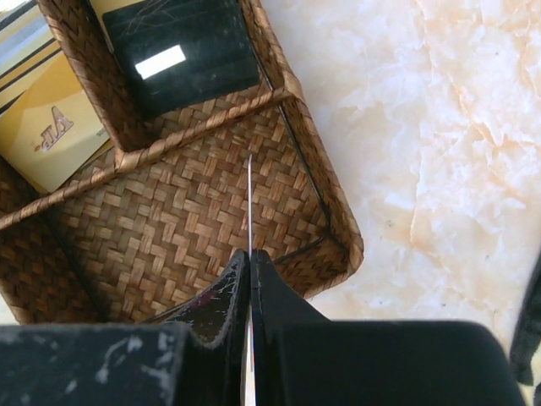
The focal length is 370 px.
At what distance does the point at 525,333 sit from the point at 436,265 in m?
0.10

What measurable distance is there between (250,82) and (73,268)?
0.19 meters

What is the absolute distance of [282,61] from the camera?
0.18 meters

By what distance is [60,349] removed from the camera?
0.104 ft

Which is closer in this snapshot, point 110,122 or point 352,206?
point 110,122

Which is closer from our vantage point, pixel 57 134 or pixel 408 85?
pixel 57 134

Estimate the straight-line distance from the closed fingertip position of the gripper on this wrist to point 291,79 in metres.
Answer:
0.09

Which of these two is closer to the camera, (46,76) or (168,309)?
(46,76)

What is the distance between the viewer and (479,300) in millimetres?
307

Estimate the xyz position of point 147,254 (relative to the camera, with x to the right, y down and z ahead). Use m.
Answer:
(-0.093, 0.038, 0.272)

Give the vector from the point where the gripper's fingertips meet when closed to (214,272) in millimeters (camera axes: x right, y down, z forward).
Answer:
(-36, 32, 129)

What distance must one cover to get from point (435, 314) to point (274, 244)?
0.15 metres

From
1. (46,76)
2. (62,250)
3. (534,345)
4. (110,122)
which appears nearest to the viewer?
(110,122)

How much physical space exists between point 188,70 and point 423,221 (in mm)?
209

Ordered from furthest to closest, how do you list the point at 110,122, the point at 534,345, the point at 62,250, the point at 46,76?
the point at 534,345 → the point at 62,250 → the point at 46,76 → the point at 110,122

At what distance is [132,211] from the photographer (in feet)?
0.87

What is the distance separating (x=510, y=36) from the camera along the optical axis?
270 millimetres

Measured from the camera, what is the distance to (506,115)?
280mm

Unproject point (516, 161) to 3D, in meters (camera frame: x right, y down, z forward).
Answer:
(0.192, -0.032, 0.288)

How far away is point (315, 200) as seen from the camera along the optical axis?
0.903 ft

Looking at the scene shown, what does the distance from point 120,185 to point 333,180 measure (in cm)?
15.6

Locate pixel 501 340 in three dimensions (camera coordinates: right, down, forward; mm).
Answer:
(199, 118, 316)

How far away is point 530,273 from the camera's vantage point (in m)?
0.31

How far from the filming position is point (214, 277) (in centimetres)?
27.8

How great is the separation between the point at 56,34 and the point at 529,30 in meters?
0.31

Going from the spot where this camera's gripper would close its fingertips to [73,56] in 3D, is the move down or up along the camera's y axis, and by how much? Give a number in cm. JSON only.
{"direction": "up", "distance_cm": 9.3}

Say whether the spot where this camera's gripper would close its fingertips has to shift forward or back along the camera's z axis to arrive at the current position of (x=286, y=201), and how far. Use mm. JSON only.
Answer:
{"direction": "forward", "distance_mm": 125}
